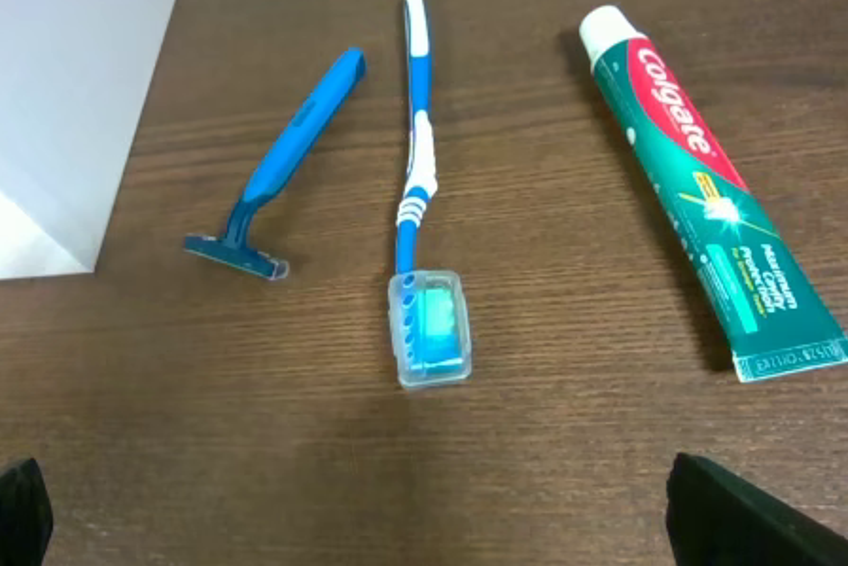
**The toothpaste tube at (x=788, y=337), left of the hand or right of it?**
Right

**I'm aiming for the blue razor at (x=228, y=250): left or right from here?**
Left

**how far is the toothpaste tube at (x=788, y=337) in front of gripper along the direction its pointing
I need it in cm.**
7.4 centimetres

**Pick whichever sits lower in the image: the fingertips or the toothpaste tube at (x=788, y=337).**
The fingertips

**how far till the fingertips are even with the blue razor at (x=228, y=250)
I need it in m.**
0.141 metres

